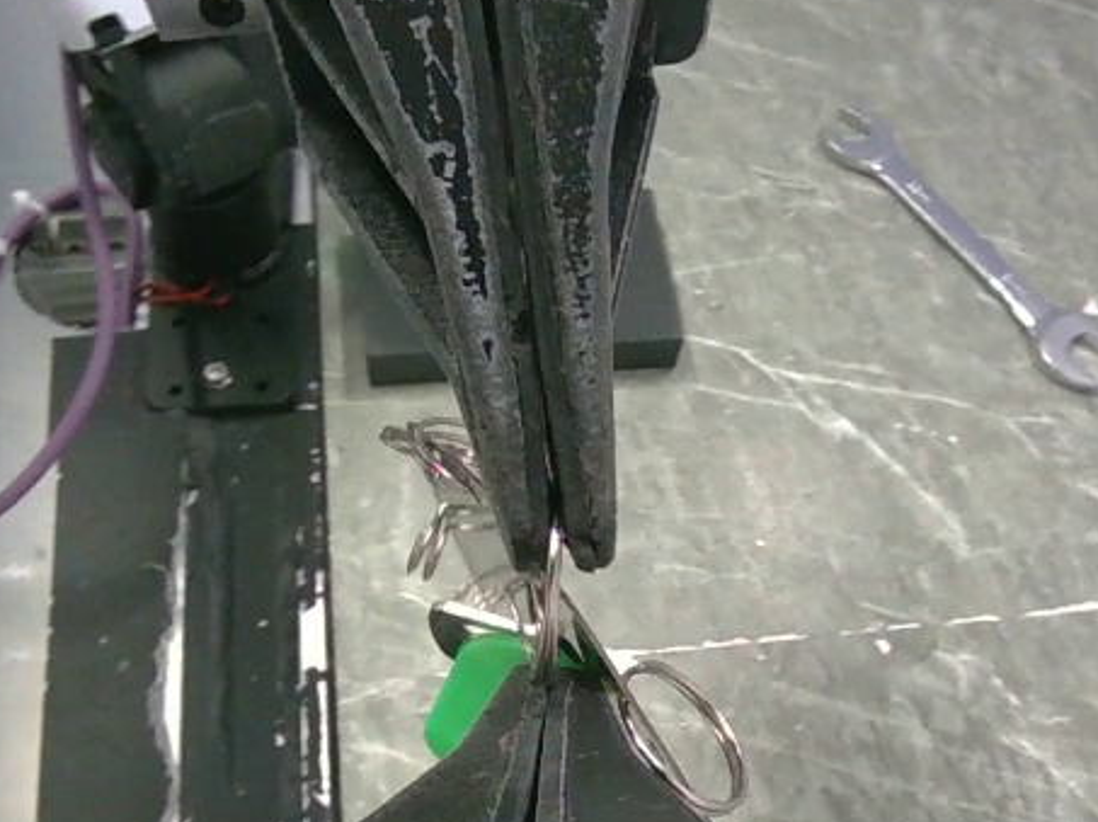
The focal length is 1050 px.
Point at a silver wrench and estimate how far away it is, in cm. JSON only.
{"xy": [985, 253], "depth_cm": 60.7}
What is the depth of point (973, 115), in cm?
65.7
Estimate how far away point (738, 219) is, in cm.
60.0
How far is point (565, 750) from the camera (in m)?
0.11
